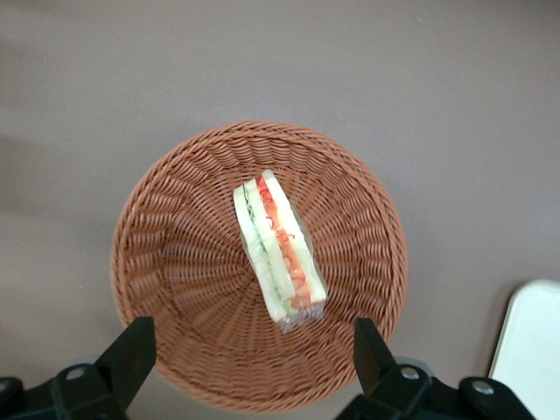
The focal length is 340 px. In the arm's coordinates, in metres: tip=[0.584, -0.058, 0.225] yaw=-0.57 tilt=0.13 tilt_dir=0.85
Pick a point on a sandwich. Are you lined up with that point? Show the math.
Sandwich: at (278, 249)
Spot straight below the gripper: (263, 275)
Gap right in the image ~ 0.011 m
Gap up in the image ~ 0.020 m
Image right, in the arm's axes = (cos(yaw), sin(yaw)) = (cos(-0.57), sin(-0.57)) = (0.842, -0.540)
Image up, in the arm's axes = (-sin(yaw), cos(yaw)) = (0.540, 0.842)
Move = gap right * image right + gap up * image up = 0.011 * (0.842, -0.540) + 0.020 * (0.540, 0.842) = (0.020, 0.011) m
Goal = tip + move = (0.584, -0.058) + (0.020, 0.011) = (0.604, -0.047) m
Distance to move = sqrt(0.020**2 + 0.011**2) = 0.023 m
Lined up (within 0.02 m)? 0.023 >= 0.02, so no
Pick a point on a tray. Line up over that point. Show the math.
Tray: at (533, 351)
Spot straight below the gripper: (263, 275)
Gap right in the image ~ 0.313 m
Gap up in the image ~ -0.123 m
Image right, in the arm's axes = (cos(yaw), sin(yaw)) = (cos(-0.57), sin(-0.57)) = (0.842, -0.540)
Image up, in the arm's axes = (-sin(yaw), cos(yaw)) = (0.540, 0.842)
Move = gap right * image right + gap up * image up = 0.313 * (0.842, -0.540) + (-0.123) * (0.540, 0.842) = (0.197, -0.273) m
Goal = tip + move = (0.584, -0.058) + (0.197, -0.273) = (0.781, -0.331) m
Distance to move = sqrt(0.197**2 + (-0.273)**2) = 0.337 m
Lined up to begin with (within 0.02 m)? 0.337 >= 0.02, so no
